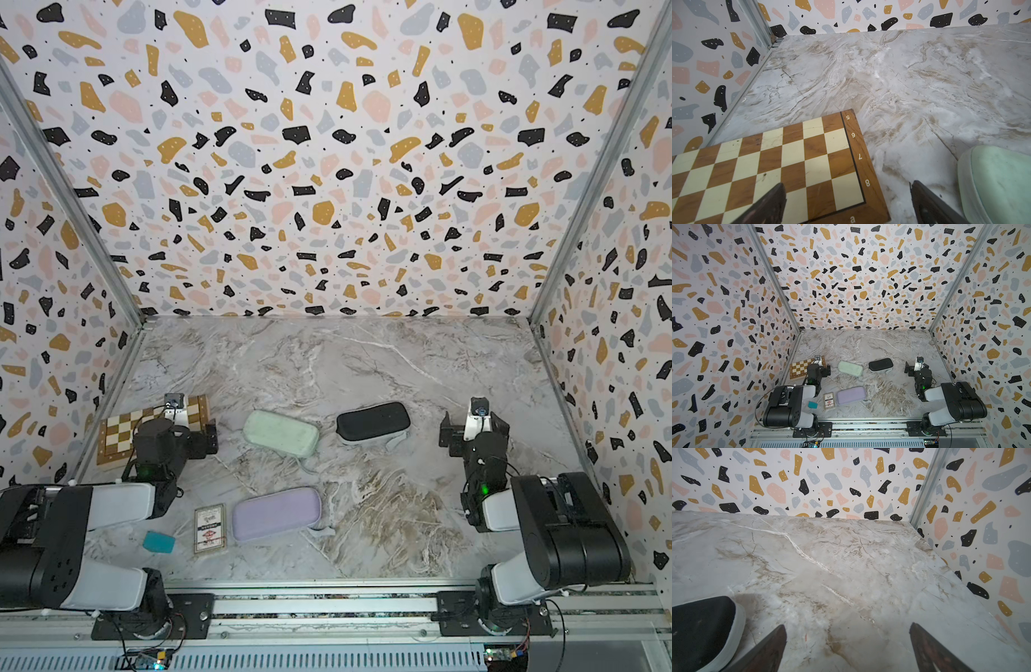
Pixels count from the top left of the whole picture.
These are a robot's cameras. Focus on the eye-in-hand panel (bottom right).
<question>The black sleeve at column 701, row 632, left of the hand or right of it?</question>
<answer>Should be left.</answer>
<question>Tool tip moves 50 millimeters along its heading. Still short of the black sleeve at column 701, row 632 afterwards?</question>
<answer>no</answer>
